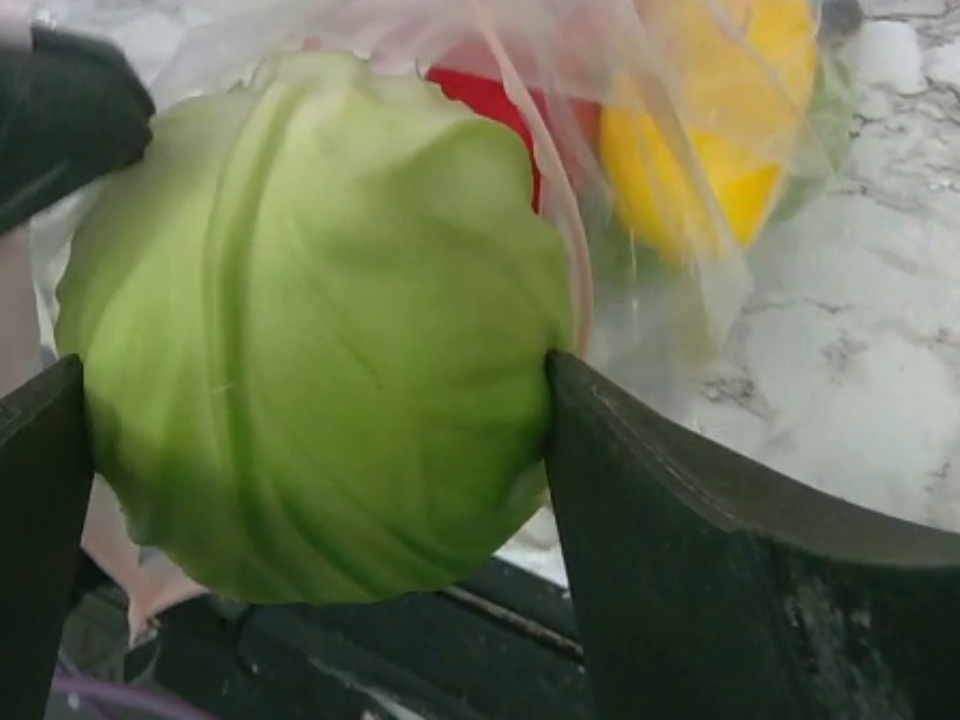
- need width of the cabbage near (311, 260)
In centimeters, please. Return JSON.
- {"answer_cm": 8.6}
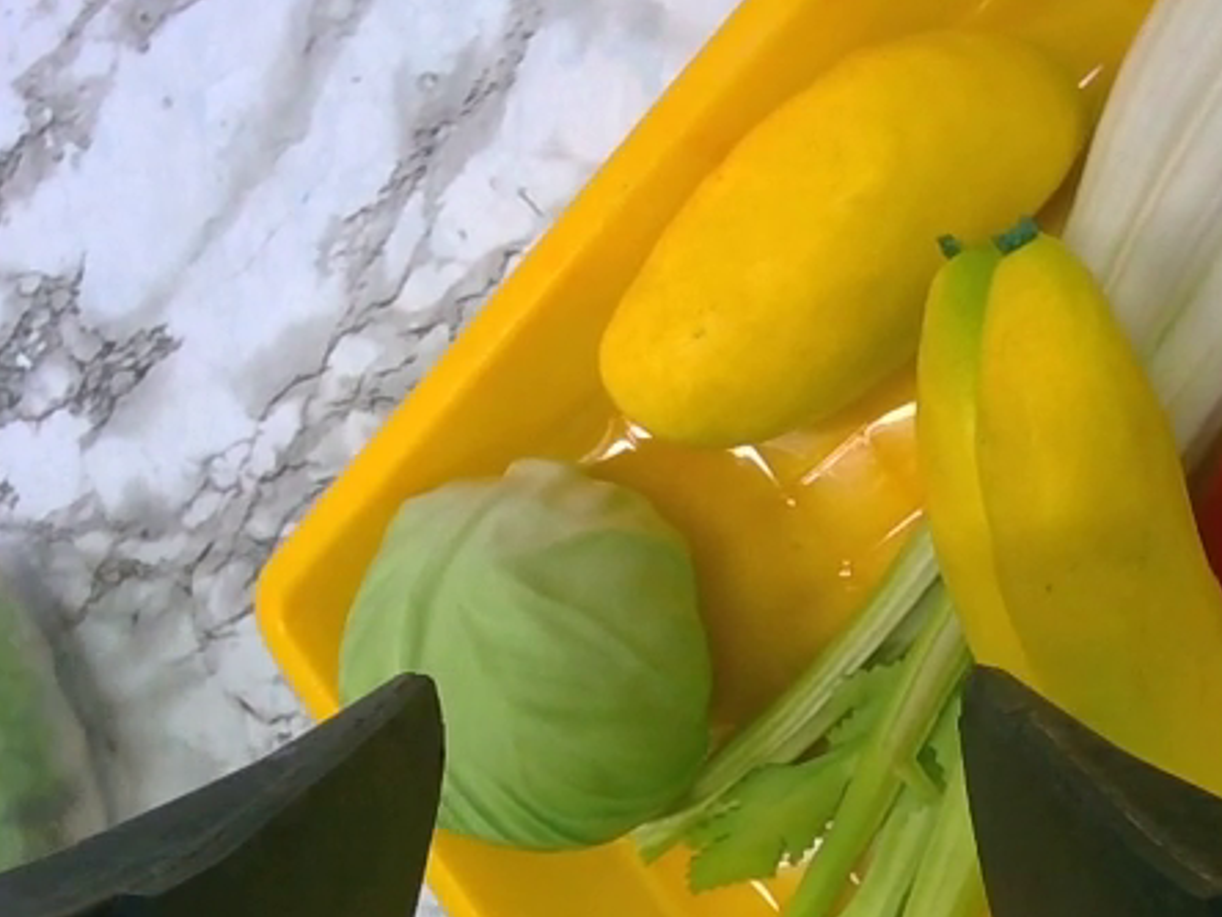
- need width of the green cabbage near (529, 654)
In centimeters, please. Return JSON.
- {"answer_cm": 9.0}
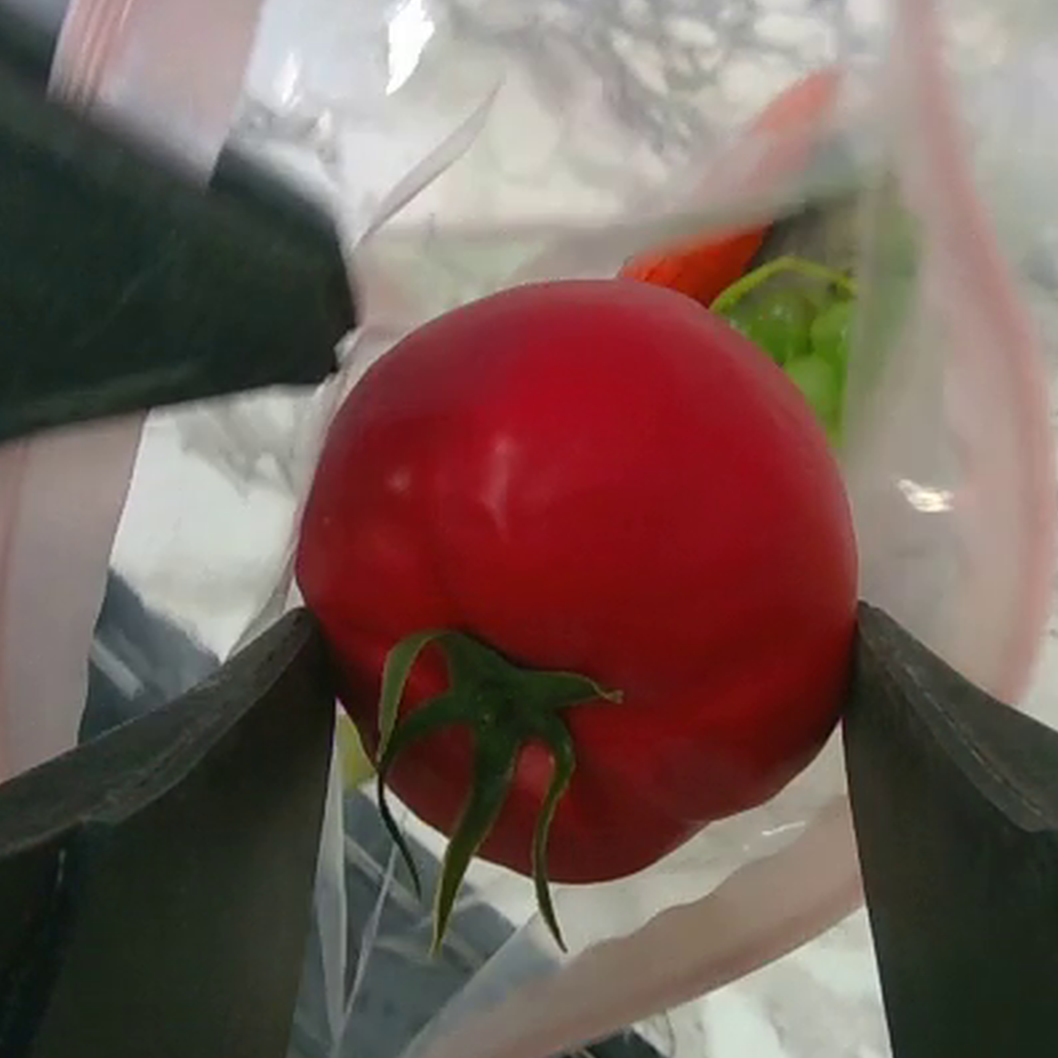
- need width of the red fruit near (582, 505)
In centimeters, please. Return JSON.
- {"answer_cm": 6.8}
